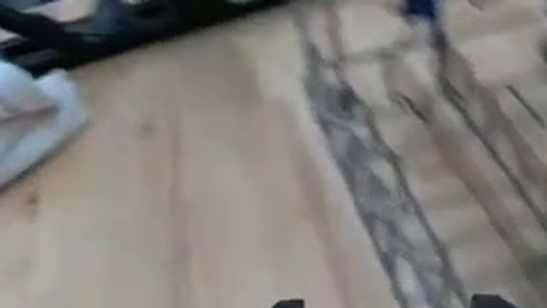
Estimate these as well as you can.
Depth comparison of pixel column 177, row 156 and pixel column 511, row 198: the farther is pixel column 177, row 156.
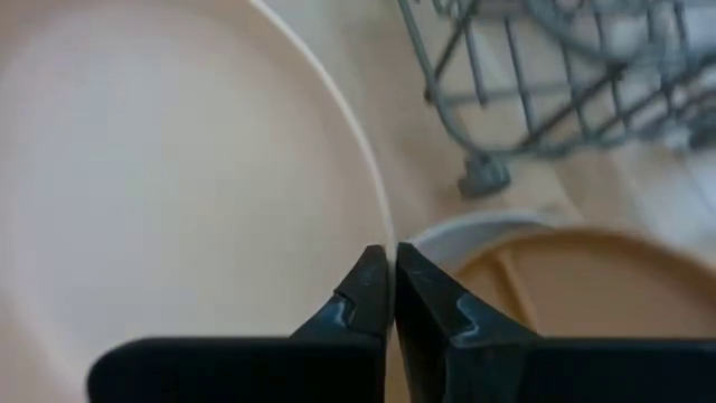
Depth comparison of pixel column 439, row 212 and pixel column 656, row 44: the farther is pixel column 656, row 44.
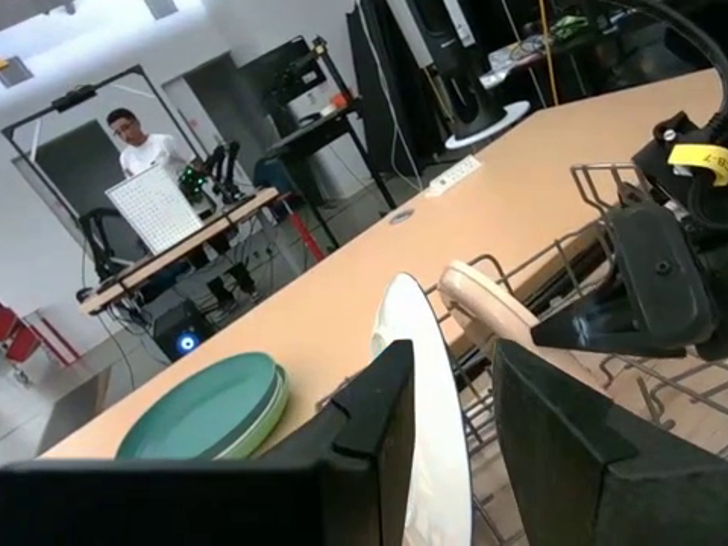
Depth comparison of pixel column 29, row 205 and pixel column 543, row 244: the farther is pixel column 29, row 205.
